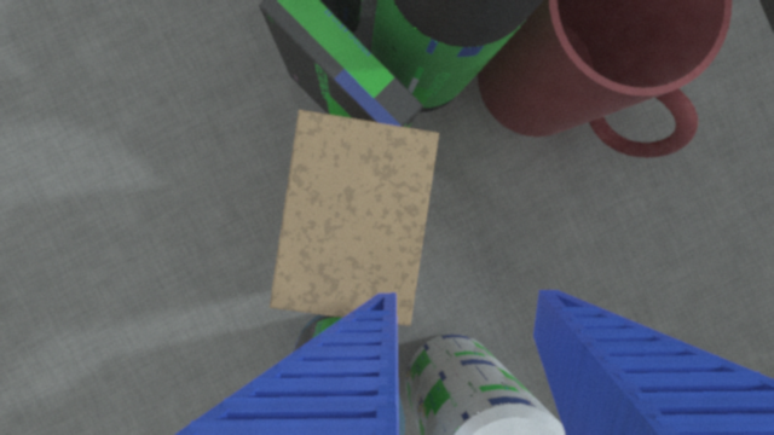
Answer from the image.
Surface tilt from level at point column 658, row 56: 90 degrees
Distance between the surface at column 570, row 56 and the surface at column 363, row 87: 9.5 centimetres
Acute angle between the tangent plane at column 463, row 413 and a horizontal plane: 89 degrees
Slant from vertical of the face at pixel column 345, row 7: 0 degrees
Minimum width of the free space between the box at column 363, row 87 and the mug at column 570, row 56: 6.7 centimetres
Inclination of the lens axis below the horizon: 85 degrees
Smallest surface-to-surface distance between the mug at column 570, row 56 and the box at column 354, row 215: 8.0 centimetres
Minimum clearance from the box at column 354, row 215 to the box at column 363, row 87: 0.4 centimetres
